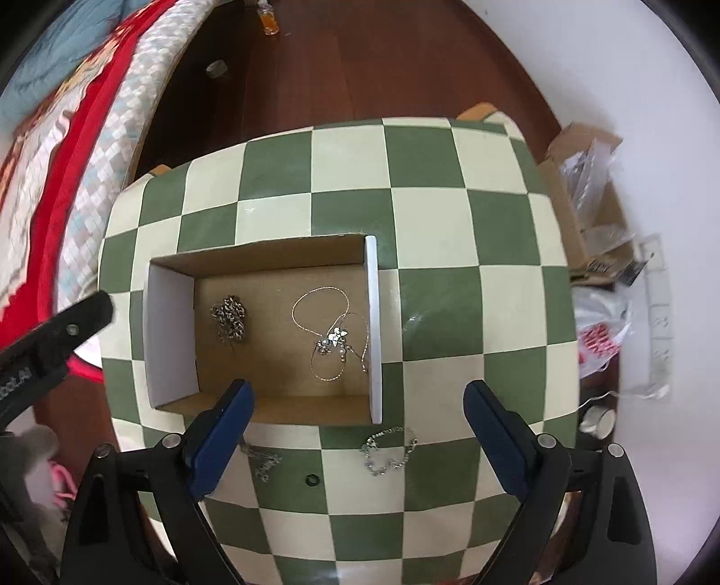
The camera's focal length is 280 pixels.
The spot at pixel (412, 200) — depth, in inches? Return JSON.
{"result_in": 9.6}
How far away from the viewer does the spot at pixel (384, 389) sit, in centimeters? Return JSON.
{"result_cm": 23.2}
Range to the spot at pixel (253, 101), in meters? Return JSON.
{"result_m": 0.749}
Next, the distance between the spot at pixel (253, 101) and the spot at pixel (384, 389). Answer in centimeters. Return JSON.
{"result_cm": 104.3}
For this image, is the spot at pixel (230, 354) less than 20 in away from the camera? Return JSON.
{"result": true}
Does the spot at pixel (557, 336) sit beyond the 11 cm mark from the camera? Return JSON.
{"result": true}
